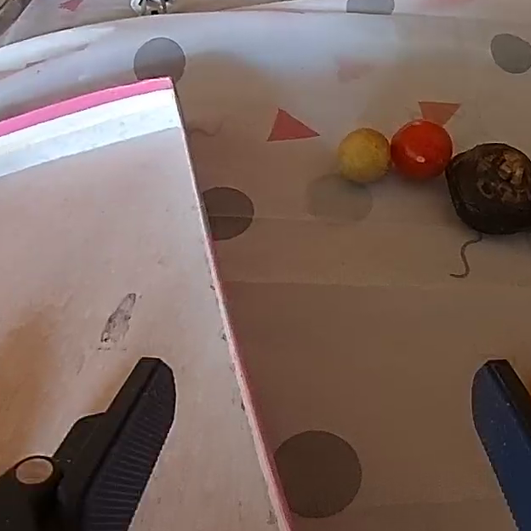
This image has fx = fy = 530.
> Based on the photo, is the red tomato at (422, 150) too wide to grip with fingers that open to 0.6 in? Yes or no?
yes
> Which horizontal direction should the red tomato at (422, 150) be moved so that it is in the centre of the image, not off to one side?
left
